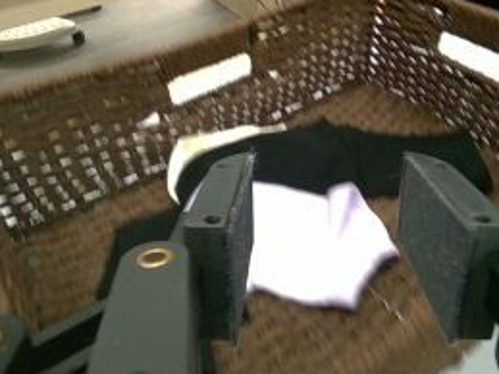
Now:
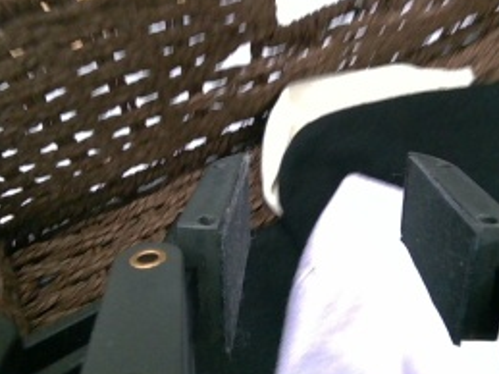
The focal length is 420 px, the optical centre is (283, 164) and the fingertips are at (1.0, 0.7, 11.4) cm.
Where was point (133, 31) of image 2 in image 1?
[95, 102]
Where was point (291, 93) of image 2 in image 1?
[184, 143]
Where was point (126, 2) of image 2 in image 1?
[92, 88]
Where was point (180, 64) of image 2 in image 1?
[119, 121]
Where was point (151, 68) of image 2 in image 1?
[102, 122]
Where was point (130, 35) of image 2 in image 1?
[93, 104]
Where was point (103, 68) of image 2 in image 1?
[79, 120]
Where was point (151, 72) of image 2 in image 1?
[102, 125]
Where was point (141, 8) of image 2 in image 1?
[99, 91]
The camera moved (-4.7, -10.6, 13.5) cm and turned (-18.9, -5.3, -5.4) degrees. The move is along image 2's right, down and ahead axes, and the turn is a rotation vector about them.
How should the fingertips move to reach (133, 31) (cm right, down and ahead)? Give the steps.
In image 1: (95, 102)
Lens distortion: small
Without the rotation = (95, 102) rotated by (18.9, 5.3, 5.4) degrees = (135, -65)
Parallax in y = -65 - 31 = -96 px
Pixels from centre = -65 - 164 = -229 px
Depth = (focal length * move down - pixels from centre * move ahead) / parallax = (420 * (-10.6) - (-229) * 13.5) / (-96) = (-4452 - (-3091.5)) / (-96) = -1360.5 / (-96) = 14.2 cm
Right of the camera = (x - centre x) * depth / focal length = (133 - 283) * 14.2 / 420 = -5.1 cm
Down from the camera = (y - centre y) * depth / focal length = (31 - 164) * 14.2 / 420 = -4.5 cm
From the fingertips = (right, down, depth) - fingertips = (-5.1, -4.5, 14.2) - (1.0, 0.7, 11.4) = (-6.1, -5.2, 2.8) cm
Between the fingers? no
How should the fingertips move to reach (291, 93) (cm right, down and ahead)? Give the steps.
In image 1: (184, 143)
Lens distortion: small
Without the rotation = (184, 143) rotated by (18.9, 5.3, 5.4) degrees = (228, -10)
Parallax in y = -10 - 93 = -103 px
Pixels from centre = -10 - 164 = -174 px
Depth = (focal length * move down - pixels from centre * move ahead) / parallax = (420 * (-10.6) - (-174) * 13.5) / (-103) = (-4452 - (-2349)) / (-103) = -2103 / (-103) = 20.4 cm
Right of the camera = (x - centre x) * depth / focal length = (291 - 283) * 20.4 / 420 = 0.4 cm
Down from the camera = (y - centre y) * depth / focal length = (93 - 164) * 20.4 / 420 = -3.4 cm
From the fingertips = (right, down, depth) - fingertips = (0.4, -3.4, 20.4) - (1.0, 0.7, 11.4) = (-0.6, -4.1, 9.0) cm
Between the fingers? no
